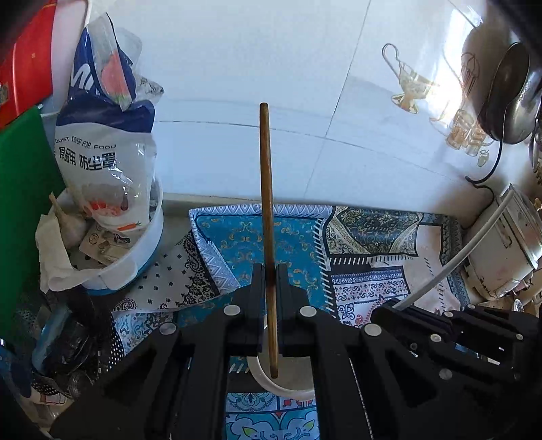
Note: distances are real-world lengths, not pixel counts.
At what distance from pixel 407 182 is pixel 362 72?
22.1 centimetres

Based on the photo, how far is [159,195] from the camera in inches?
9.05

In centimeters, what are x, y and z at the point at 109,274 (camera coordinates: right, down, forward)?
(-16.3, 5.7, 15.7)

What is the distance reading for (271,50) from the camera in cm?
17.1

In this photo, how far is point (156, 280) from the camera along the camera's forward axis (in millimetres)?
241

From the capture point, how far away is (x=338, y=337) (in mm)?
62

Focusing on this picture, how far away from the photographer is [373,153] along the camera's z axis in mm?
276

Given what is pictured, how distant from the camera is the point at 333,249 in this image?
356mm

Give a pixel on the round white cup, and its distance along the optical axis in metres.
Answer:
[288,389], 0.130 metres

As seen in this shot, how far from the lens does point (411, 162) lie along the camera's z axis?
0.285m

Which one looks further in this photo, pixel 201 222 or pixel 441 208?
pixel 441 208

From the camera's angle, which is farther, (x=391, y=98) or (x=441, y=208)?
(x=441, y=208)

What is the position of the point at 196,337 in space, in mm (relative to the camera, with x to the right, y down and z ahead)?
(-27, 44, 63)

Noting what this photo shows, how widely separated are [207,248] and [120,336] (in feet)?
0.594

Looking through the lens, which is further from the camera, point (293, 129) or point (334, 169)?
point (334, 169)

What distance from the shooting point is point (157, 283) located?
0.238 meters

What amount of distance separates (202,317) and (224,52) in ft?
1.055

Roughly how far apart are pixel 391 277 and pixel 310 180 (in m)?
0.240
